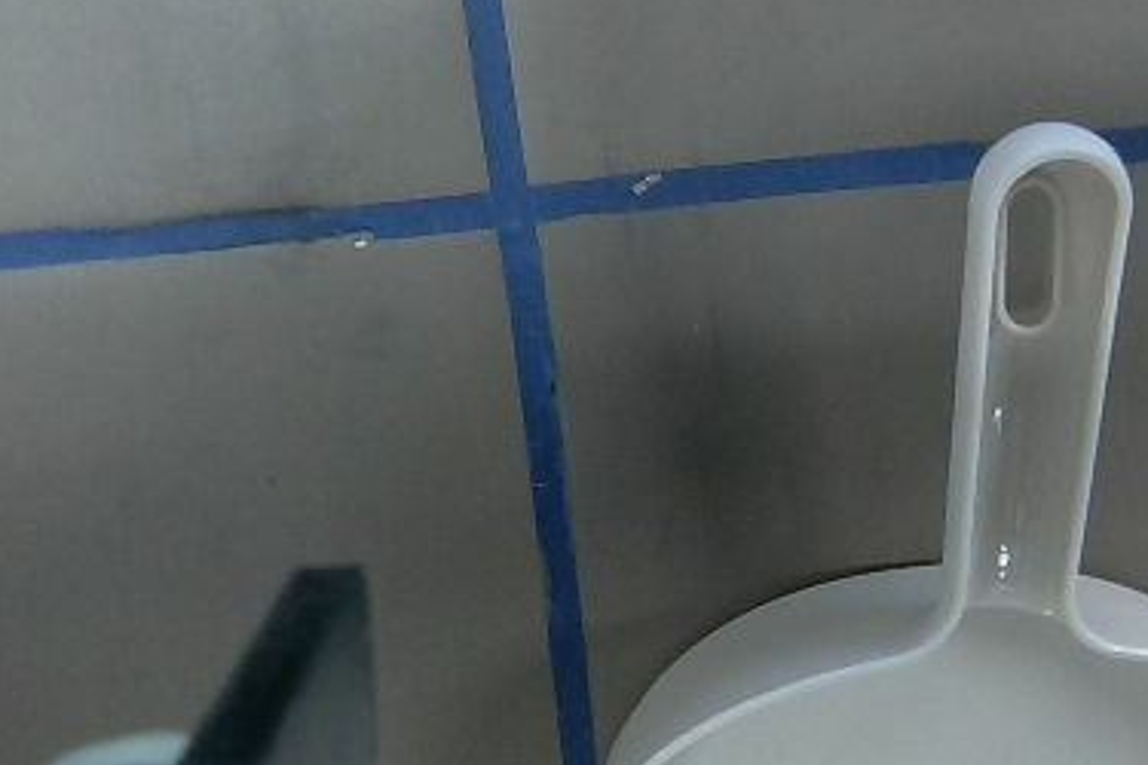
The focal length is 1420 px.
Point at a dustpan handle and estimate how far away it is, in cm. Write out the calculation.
Position in the image: (1051, 185)
Opposite edges: (1016, 604), (1057, 128)
Size in the image = sqrt((1057 - 1016)**2 + (604 - 128)**2) = 478 px
Real size ~ 13.0 cm
Distance = focal length * real size / size in the image = 1420 * 13.0 / 478 = 38.6 cm
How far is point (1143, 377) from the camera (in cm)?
37.9
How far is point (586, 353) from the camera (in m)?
0.373
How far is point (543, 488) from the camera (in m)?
0.379
